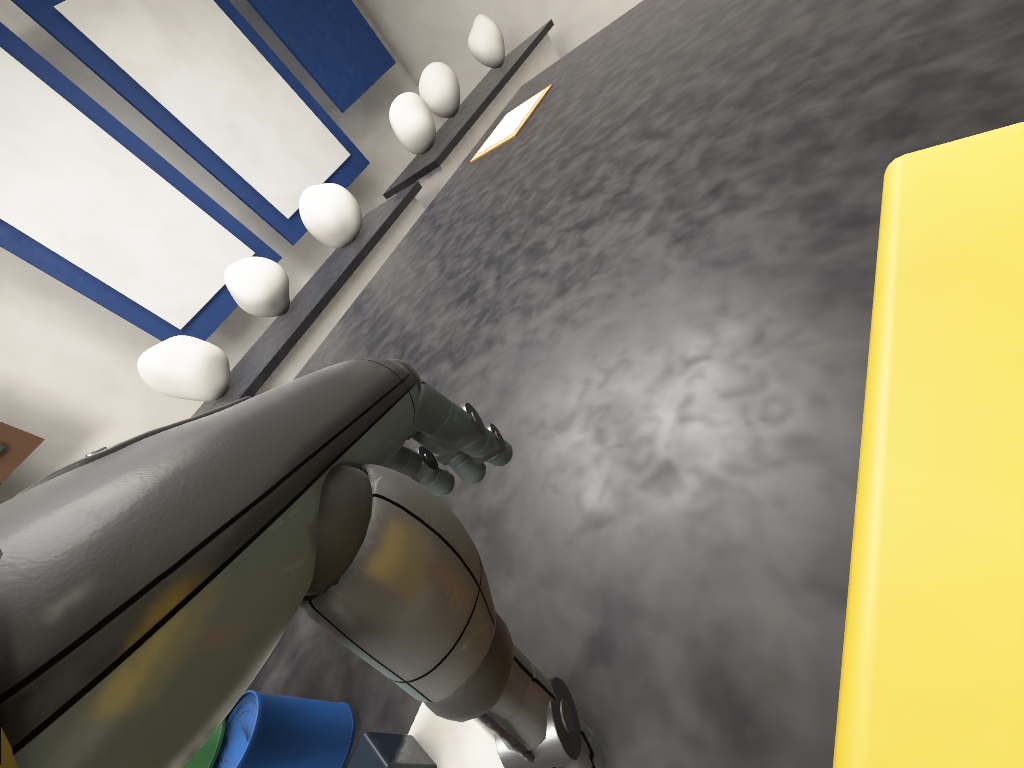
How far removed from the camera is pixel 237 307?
3268mm

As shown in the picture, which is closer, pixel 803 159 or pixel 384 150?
pixel 803 159

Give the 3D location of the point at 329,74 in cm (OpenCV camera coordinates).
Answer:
(-155.1, -263.0, 340.3)

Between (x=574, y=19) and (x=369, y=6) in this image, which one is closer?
(x=574, y=19)

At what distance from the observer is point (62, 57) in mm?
2577

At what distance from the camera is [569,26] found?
10.971 ft

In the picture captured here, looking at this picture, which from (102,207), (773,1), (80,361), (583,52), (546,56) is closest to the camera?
(773,1)

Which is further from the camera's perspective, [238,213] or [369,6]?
[369,6]

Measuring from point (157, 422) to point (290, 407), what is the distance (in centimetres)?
383.6

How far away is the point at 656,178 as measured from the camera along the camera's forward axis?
0.591m

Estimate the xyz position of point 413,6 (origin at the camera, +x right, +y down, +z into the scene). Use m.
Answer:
(-0.917, -3.515, 3.728)

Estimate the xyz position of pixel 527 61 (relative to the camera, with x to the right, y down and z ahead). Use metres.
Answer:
(0.114, -2.377, 2.951)

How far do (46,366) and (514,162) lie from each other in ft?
11.017

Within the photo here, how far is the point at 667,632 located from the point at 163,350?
7.159ft

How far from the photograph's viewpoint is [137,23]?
100.34 inches

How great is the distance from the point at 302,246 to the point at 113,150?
128.1cm

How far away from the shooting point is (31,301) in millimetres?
2507

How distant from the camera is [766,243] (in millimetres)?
393

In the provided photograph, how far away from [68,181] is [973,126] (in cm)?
374.3

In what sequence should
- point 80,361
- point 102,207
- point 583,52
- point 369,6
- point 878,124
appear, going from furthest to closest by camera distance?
1. point 369,6
2. point 80,361
3. point 102,207
4. point 583,52
5. point 878,124

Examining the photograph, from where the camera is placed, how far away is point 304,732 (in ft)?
1.024

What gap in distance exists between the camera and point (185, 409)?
119.99 inches

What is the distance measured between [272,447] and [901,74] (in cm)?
66.3
